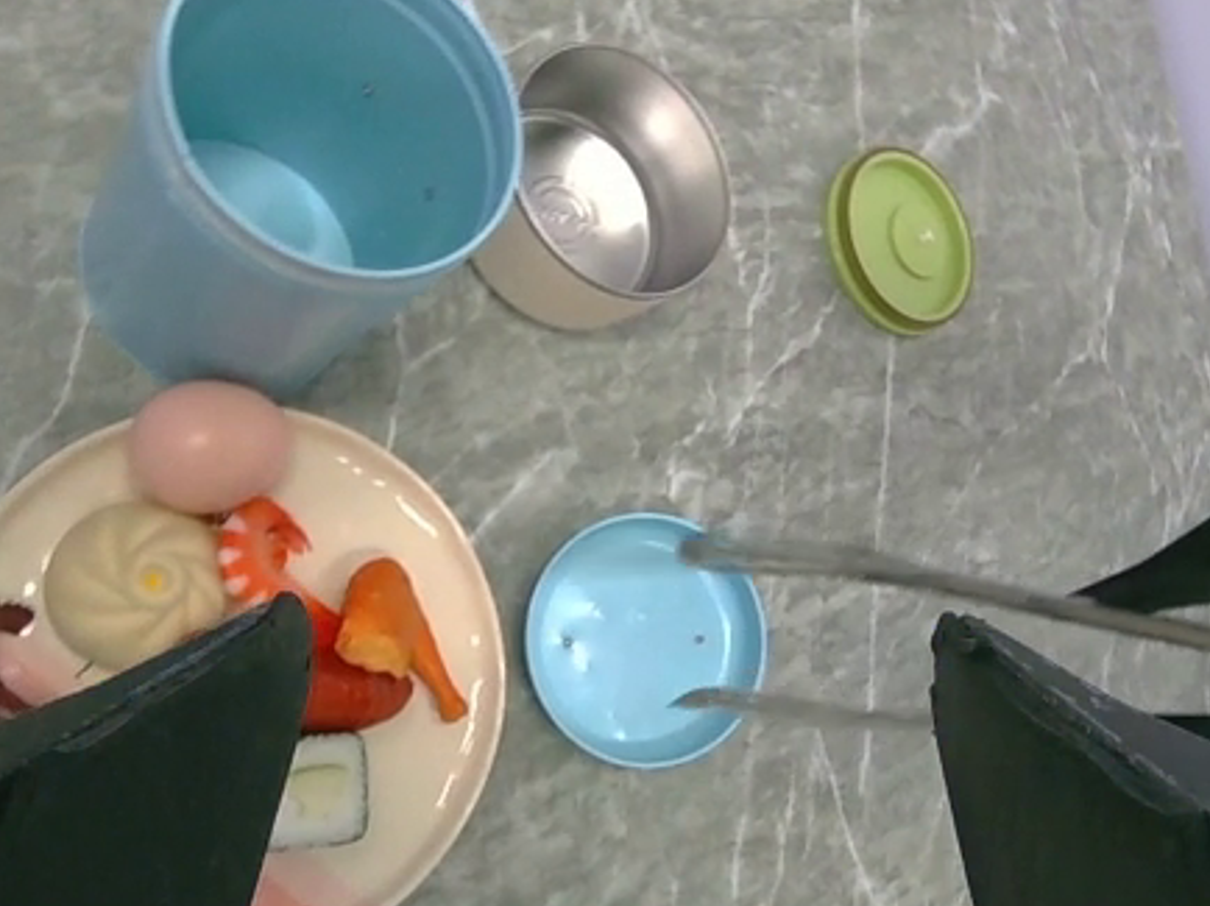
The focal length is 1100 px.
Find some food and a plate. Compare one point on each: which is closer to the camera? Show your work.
Food: at (135, 586), depth ~ 36.0 cm
Plate: at (637, 628), depth ~ 50.8 cm
Compare the depths: 36.0 < 50.8
Closer: food
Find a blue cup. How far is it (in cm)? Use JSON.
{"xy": [319, 154], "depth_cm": 43.1}
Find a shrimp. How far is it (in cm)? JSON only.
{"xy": [257, 539], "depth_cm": 39.5}
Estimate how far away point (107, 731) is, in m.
0.097
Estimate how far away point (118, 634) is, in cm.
36.0
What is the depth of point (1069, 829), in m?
0.099
